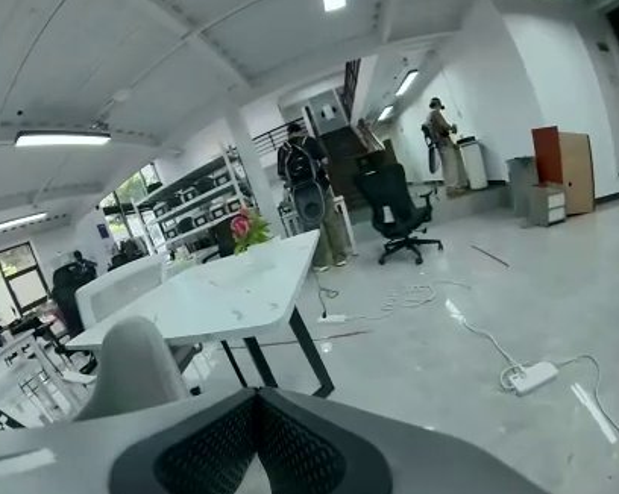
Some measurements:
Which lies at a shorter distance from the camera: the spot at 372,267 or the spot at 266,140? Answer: spot at 372,267
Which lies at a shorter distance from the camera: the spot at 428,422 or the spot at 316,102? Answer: spot at 428,422
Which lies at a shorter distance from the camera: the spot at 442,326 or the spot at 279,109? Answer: spot at 442,326
